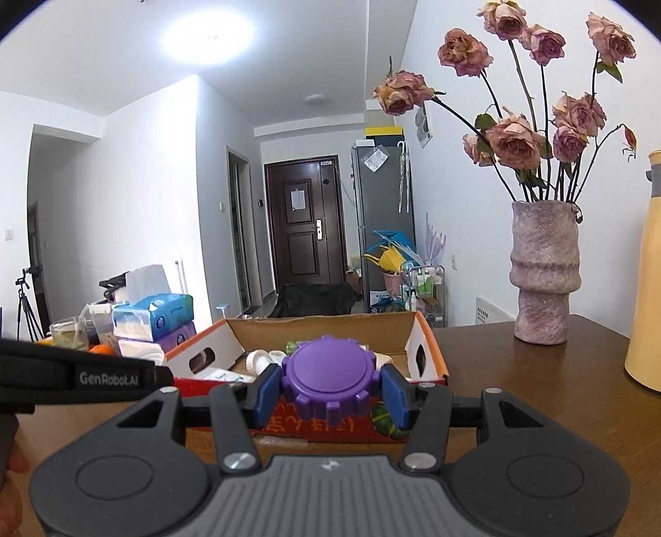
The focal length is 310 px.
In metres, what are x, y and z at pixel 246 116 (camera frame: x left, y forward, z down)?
(1.181, 3.621, -2.530)

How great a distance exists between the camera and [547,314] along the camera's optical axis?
1.373ft

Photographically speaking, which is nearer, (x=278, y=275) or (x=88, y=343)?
(x=88, y=343)

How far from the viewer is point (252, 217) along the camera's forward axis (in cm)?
400.8

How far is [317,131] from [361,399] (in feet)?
15.84

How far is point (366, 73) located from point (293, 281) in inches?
126.92

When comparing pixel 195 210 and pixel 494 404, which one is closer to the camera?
pixel 494 404

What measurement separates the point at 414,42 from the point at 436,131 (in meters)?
0.88

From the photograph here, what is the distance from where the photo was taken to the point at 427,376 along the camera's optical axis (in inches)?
12.24

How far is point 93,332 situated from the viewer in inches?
19.86

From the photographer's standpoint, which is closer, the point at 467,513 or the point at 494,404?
the point at 467,513

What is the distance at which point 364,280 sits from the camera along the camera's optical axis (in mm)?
3103

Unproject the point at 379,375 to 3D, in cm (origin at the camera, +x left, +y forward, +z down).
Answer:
(-2.2, 13.7, 3.5)

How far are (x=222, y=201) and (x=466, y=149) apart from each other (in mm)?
3120

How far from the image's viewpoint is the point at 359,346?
15.1 cm

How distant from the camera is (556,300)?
1.339ft

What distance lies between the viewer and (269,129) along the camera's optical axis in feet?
13.47

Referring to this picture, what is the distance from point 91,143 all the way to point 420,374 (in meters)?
4.05

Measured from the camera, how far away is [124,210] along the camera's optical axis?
100.81 inches

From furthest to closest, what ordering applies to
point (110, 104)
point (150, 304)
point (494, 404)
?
point (110, 104), point (150, 304), point (494, 404)

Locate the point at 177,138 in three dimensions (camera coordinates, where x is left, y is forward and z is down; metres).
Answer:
(1.475, 2.383, -1.527)

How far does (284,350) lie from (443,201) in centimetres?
172.8

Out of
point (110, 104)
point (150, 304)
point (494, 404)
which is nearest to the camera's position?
point (494, 404)
